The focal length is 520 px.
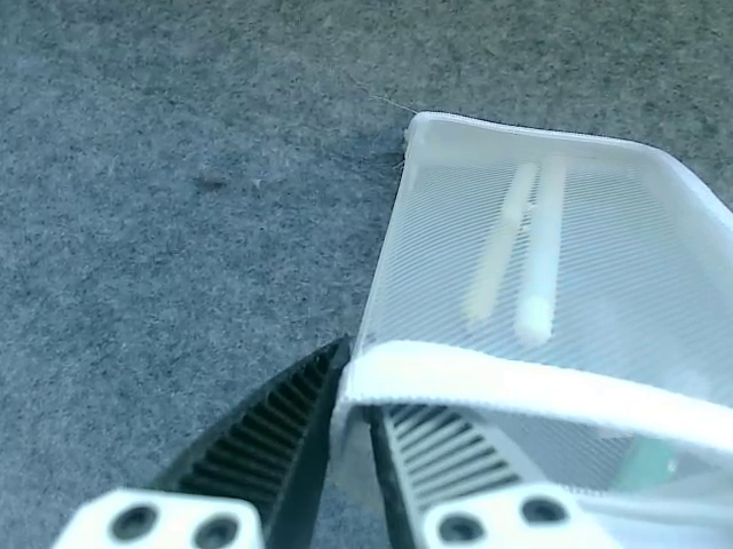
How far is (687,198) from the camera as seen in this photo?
0.25m

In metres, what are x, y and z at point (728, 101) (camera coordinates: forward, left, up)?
(0.276, -0.193, 0.094)

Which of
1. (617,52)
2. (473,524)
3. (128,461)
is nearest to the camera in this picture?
(473,524)

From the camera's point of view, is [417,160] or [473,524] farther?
[417,160]

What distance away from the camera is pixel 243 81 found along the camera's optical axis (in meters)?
0.31

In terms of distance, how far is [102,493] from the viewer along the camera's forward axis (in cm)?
24.7

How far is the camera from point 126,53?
0.32 metres

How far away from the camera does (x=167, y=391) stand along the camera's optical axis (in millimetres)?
259

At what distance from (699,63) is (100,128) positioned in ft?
1.12

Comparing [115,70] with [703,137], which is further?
[115,70]

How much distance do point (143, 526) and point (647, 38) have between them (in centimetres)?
33.4

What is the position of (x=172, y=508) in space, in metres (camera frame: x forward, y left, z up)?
(0.074, 0.028, -0.033)

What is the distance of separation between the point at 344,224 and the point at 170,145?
114mm

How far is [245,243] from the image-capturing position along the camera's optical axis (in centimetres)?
27.7

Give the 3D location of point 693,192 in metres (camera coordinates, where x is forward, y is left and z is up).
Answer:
(0.249, -0.156, 0.040)

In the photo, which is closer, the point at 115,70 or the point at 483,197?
the point at 483,197

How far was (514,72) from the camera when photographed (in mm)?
292

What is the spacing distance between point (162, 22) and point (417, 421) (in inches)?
12.67

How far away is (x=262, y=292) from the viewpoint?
269mm

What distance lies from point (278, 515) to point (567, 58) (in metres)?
0.29

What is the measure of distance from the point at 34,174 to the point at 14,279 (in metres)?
0.06

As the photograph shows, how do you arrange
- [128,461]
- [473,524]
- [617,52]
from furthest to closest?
[617,52] → [128,461] → [473,524]

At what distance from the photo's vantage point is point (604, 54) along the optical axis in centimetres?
29.0
